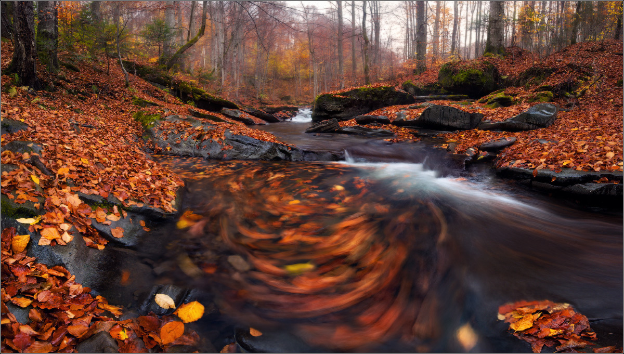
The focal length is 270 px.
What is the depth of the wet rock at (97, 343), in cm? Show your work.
Endpoints: (75, 347), (119, 347)
Actual size ~ 28.2 cm
Size in the image = 119 - 75 = 44 px
Distance from the camera = focal length * actual size / size in the image = 270 * 28.2 / 44 = 173.0 cm
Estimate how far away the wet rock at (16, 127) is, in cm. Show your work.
Endpoints: (1, 126), (28, 126)
Actual size ~ 34.3 cm
Size in the image = 28 - 1 = 27 px
Distance from the camera = focal length * actual size / size in the image = 270 * 34.3 / 27 = 343.0 cm
